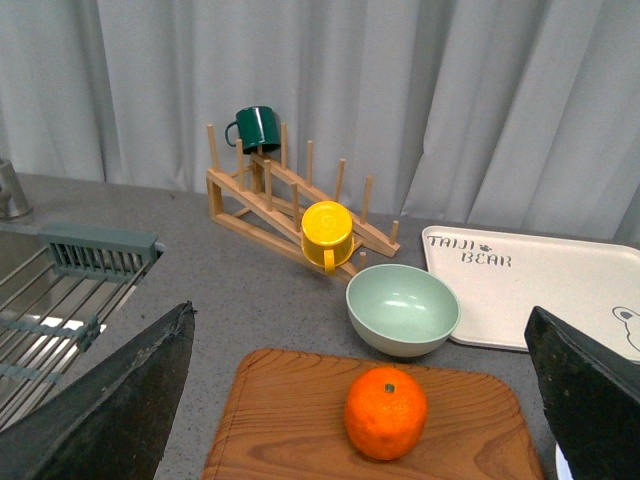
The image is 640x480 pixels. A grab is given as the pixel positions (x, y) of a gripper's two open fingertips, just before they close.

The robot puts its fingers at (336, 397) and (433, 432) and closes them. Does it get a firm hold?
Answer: Yes

